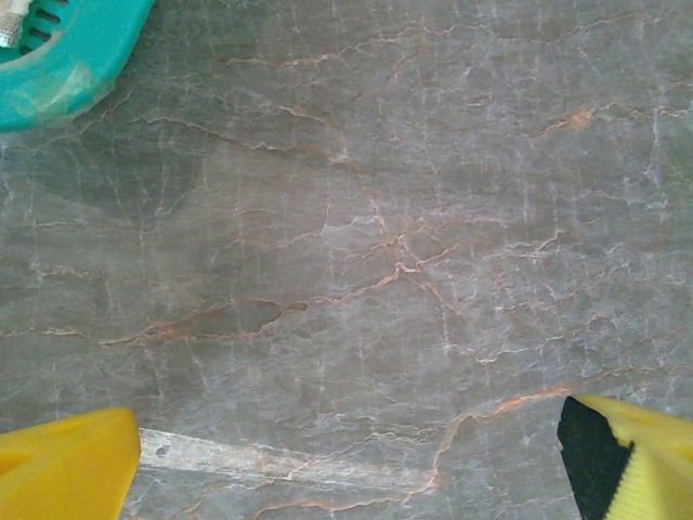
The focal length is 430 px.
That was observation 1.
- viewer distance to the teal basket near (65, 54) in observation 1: 171 mm.
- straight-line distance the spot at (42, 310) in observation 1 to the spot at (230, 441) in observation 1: 105 mm.
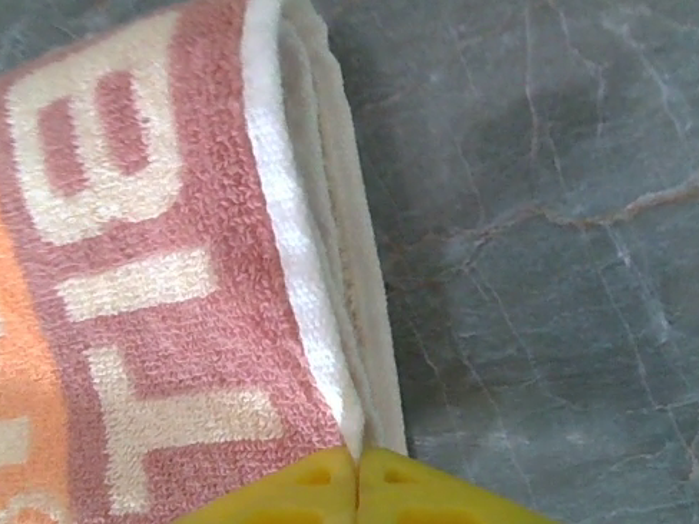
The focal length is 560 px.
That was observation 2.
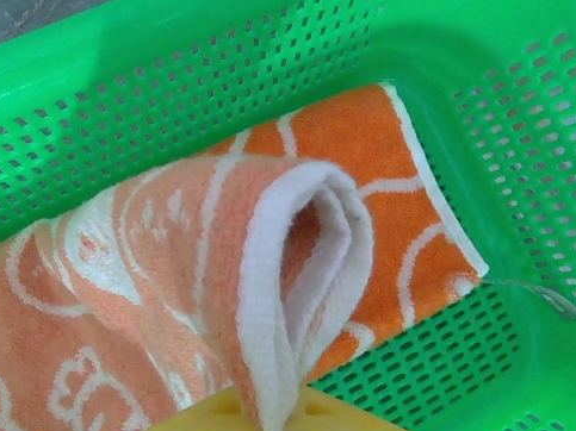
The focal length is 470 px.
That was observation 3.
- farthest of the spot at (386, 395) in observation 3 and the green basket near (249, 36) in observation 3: The spot at (386, 395) in observation 3.
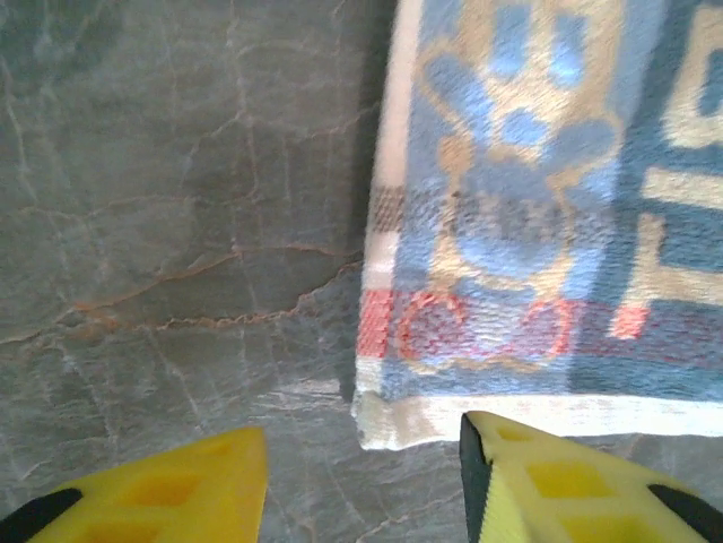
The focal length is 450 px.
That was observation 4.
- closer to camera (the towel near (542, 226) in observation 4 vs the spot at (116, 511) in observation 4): The spot at (116, 511) in observation 4.
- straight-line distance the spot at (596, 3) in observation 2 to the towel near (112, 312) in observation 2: 107 mm.
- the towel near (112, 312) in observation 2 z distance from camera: 111 mm.
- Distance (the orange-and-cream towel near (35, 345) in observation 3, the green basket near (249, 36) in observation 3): 157 mm.
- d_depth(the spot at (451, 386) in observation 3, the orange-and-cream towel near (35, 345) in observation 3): 54 mm.
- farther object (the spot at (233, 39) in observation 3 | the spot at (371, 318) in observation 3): The spot at (371, 318) in observation 3.
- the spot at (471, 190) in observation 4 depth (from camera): 109 mm.
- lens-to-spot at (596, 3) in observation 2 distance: 97 mm.
